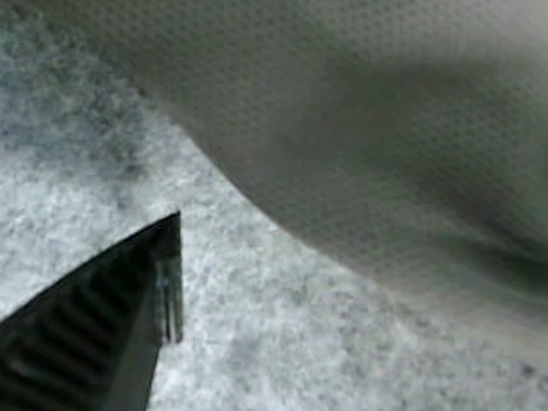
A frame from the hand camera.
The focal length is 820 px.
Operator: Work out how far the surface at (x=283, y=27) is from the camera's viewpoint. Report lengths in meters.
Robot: ~0.108 m
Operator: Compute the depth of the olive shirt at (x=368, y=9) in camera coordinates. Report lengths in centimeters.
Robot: ~10.9 cm
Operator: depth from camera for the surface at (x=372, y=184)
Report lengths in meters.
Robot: ~0.123 m
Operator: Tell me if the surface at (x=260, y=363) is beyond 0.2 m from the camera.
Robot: no
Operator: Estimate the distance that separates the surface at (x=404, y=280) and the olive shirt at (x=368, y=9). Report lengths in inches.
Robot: ~1.7 in
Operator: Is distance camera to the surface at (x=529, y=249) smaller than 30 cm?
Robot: yes
